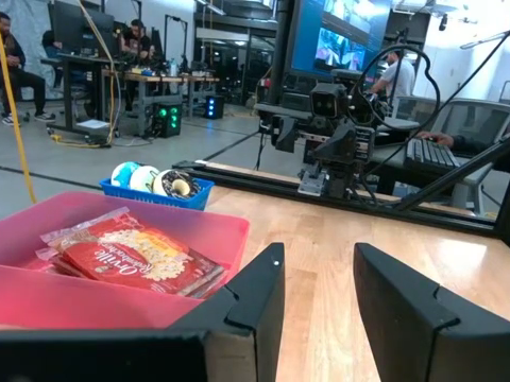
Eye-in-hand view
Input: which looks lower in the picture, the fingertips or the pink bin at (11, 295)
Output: the pink bin at (11, 295)
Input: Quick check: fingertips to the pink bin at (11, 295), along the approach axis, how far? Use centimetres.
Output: about 14.8 centimetres
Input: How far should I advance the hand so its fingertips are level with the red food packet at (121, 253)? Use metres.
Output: about 0.237 metres
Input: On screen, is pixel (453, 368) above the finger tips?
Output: no
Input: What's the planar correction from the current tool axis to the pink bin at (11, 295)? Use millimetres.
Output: left: 247 millimetres; down: 125 millimetres
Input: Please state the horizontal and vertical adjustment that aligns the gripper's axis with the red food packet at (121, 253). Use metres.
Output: left: 0.193 metres; down: 0.133 metres
